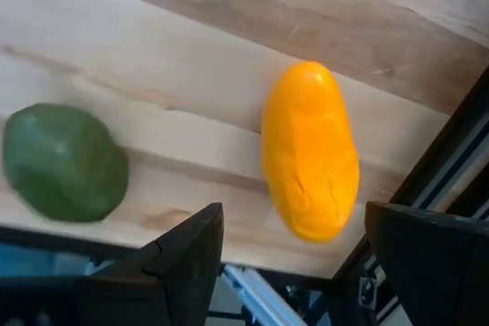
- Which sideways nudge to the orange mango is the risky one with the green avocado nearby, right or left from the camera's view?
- Left
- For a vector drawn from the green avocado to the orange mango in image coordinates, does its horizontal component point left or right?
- Right
